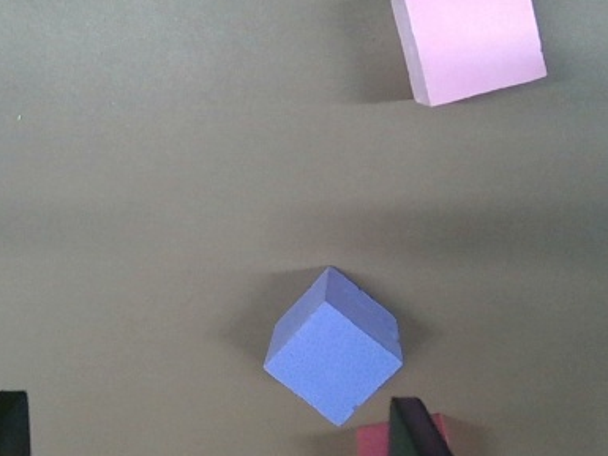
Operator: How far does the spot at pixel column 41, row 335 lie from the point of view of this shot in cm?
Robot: ~44.0 cm
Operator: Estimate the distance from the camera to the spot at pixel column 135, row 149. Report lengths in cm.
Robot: ~39.8 cm
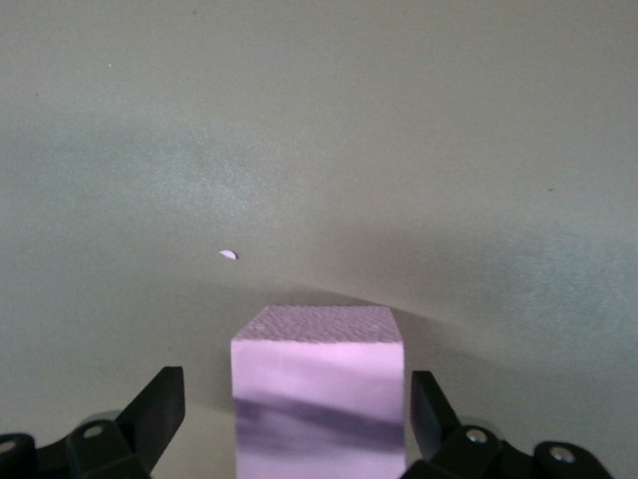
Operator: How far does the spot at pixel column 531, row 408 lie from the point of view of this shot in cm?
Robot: ~18.4 cm
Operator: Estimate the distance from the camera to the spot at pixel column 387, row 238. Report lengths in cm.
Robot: ~18.6 cm
